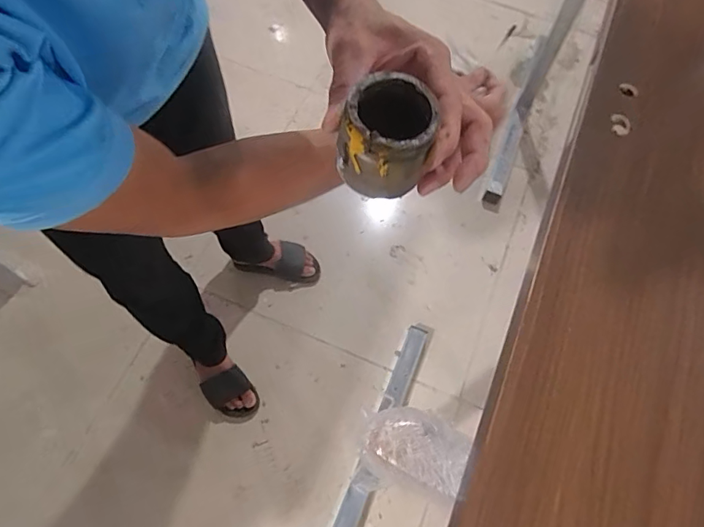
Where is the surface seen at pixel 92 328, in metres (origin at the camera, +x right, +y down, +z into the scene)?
(-0.695, 0.175, 1.294)

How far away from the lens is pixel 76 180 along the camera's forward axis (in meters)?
0.308

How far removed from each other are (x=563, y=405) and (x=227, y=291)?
43.59 inches

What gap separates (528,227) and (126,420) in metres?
1.258

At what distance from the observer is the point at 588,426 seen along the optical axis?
39.6cm

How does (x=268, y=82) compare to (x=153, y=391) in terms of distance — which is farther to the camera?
(x=268, y=82)

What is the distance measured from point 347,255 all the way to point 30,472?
3.143ft

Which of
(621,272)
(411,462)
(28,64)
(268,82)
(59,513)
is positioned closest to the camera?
(28,64)

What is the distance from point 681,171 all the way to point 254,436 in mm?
1050

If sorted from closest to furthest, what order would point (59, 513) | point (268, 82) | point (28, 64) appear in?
point (28, 64)
point (59, 513)
point (268, 82)

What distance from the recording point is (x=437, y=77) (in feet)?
0.948

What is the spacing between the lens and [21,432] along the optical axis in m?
1.212

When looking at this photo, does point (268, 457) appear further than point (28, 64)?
Yes

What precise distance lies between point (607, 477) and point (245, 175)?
394mm

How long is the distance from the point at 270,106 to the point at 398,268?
813 millimetres

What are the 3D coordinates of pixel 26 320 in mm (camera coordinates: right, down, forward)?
(-884, 157, 1318)

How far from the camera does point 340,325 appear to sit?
131.1 centimetres

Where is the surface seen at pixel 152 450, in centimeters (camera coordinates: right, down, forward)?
(-48.8, 46.0, 117.1)

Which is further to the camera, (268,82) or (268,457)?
(268,82)

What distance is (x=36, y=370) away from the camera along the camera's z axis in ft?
4.182

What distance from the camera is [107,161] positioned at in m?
0.315

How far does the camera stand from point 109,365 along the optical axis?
4.134ft

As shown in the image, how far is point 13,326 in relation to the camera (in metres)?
1.319
